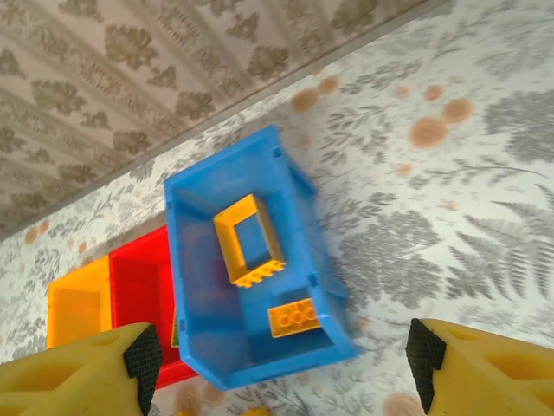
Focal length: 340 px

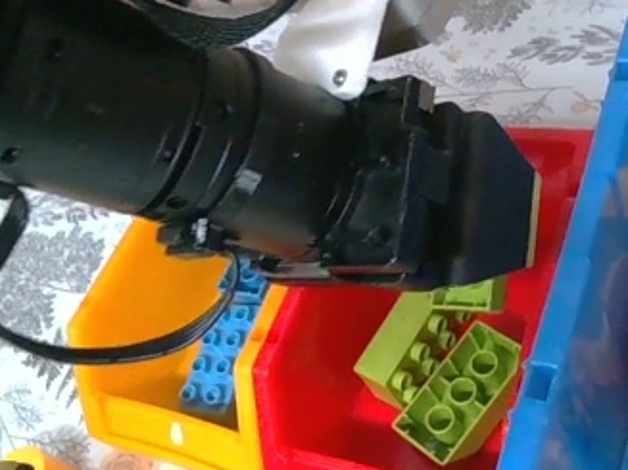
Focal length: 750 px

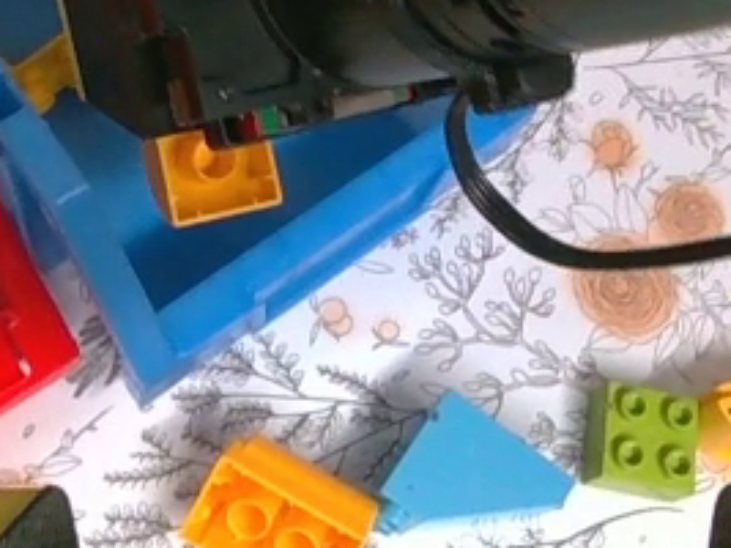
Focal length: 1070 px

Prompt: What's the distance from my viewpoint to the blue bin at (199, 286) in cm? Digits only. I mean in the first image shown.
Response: 36.9

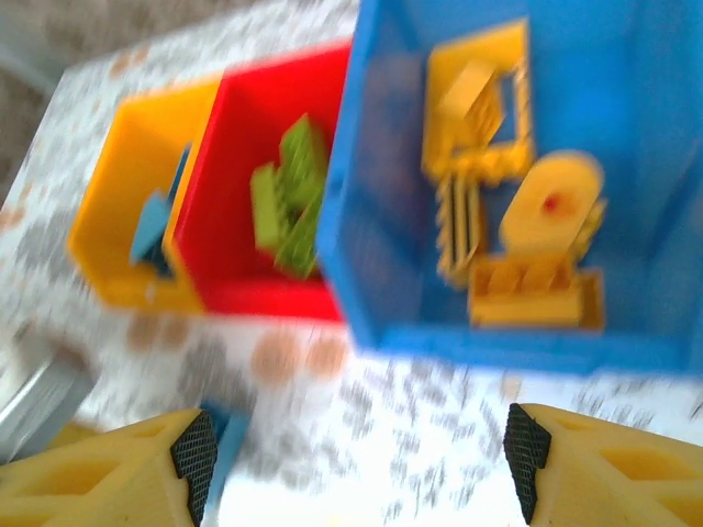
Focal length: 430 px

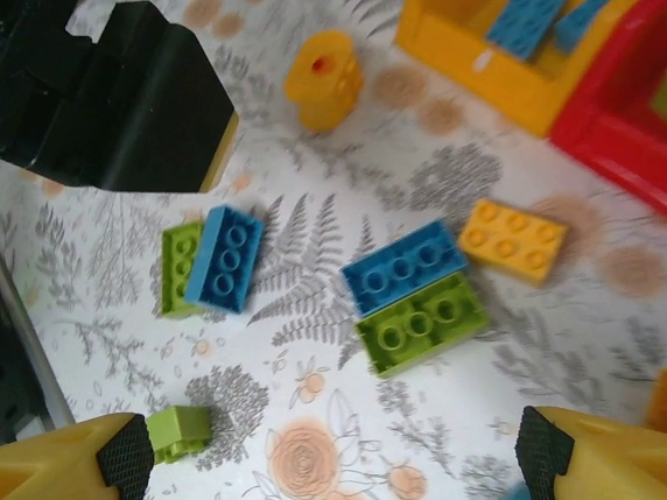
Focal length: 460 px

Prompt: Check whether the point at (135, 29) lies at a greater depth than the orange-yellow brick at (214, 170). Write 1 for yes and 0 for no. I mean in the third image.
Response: 0

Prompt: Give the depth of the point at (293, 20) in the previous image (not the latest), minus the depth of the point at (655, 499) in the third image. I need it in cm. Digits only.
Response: 8.3

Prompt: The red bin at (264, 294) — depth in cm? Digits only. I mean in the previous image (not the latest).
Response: 28.0

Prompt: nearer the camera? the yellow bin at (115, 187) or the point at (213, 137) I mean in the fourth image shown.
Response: point at (213, 137)

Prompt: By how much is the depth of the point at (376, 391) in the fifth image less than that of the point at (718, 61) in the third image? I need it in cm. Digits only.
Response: 17.5

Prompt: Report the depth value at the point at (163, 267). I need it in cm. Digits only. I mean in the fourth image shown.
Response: 34.0

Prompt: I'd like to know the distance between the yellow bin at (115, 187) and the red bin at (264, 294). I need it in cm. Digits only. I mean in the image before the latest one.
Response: 18.7

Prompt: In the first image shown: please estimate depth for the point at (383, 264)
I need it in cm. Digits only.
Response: 37.5

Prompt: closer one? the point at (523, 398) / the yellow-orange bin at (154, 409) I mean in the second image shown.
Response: point at (523, 398)

